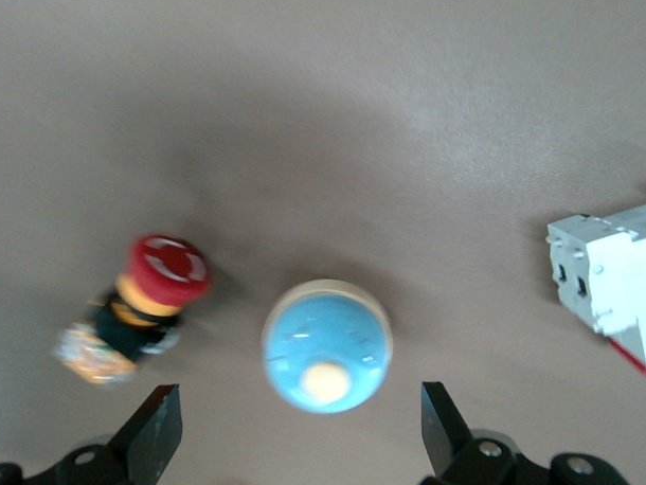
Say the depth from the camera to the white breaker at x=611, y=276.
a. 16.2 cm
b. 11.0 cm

a.

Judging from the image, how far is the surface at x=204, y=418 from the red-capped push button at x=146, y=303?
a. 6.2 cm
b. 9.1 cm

b.

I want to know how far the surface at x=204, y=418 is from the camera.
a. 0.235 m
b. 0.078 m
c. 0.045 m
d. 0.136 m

a.

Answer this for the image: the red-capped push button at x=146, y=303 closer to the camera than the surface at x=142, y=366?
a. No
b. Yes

b.

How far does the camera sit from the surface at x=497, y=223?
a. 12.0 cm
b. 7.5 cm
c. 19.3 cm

c.

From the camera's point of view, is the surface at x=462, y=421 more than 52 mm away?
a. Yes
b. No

a.

